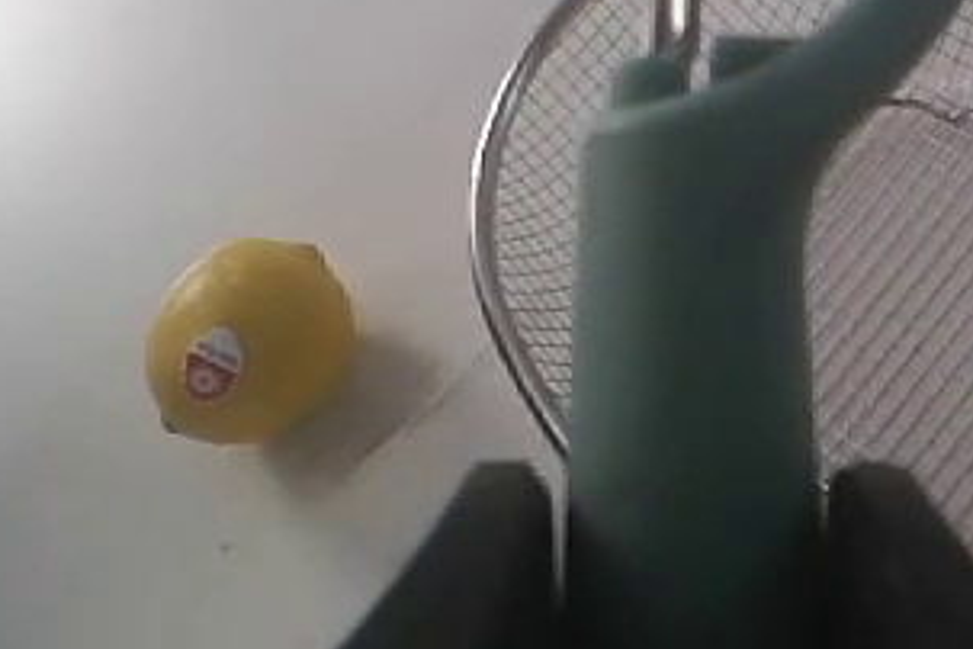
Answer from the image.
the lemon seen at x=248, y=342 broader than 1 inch yep
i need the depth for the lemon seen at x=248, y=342 45.5 centimeters
